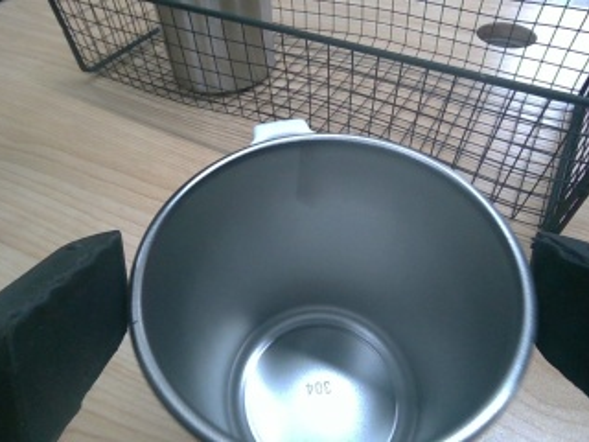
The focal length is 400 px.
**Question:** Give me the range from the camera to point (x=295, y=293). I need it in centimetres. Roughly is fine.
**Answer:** 13 centimetres.

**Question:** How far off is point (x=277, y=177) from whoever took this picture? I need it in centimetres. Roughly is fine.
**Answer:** 11 centimetres.

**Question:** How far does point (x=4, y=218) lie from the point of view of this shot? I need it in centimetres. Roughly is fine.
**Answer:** 24 centimetres.

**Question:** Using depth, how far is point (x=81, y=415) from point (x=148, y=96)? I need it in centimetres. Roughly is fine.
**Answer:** 24 centimetres.

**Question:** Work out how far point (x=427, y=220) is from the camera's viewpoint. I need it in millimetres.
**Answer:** 100 millimetres.

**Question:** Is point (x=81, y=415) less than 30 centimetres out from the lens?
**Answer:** Yep.

